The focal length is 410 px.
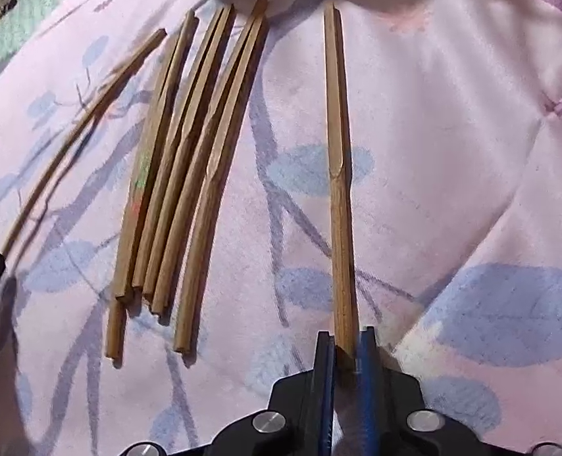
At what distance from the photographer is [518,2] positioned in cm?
18.0

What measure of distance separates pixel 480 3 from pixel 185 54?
0.598ft

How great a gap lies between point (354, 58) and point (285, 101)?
42 mm

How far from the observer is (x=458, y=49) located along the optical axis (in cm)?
17.1

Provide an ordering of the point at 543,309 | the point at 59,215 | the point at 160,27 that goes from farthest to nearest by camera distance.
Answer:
1. the point at 160,27
2. the point at 59,215
3. the point at 543,309

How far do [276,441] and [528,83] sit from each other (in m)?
0.17

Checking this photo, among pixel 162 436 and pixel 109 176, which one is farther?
pixel 109 176

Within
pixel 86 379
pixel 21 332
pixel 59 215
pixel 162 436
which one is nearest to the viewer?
pixel 162 436

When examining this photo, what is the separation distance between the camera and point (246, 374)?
132 mm

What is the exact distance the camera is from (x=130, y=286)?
0.541ft

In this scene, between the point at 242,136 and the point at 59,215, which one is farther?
the point at 59,215

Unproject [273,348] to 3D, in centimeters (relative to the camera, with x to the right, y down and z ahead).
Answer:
(-0.3, 4.1, 13.3)

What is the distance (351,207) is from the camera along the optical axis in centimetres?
14.9

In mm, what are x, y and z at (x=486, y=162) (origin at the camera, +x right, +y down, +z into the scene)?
(78, -26, 139)

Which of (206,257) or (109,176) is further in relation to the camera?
(109,176)

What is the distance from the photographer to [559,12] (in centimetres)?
16.9

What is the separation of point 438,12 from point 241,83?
11.6 centimetres

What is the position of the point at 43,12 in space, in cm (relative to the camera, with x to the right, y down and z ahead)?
(-104.9, -90.0, 132.7)

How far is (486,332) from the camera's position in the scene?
0.366 ft

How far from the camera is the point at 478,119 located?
149 millimetres

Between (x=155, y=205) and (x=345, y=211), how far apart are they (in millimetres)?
88

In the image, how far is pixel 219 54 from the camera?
228 mm

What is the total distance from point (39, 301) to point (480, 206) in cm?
21.1
